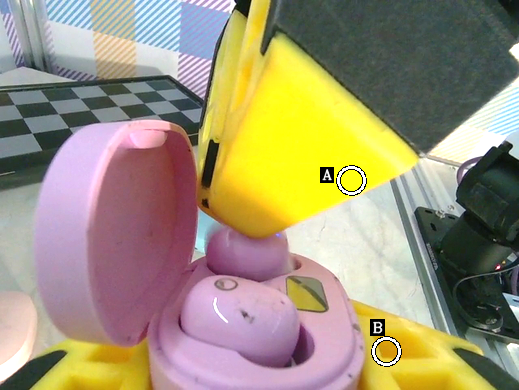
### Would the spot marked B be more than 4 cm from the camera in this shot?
Yes.

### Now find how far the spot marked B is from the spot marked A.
3.9 cm.

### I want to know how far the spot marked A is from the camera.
6.0 cm.

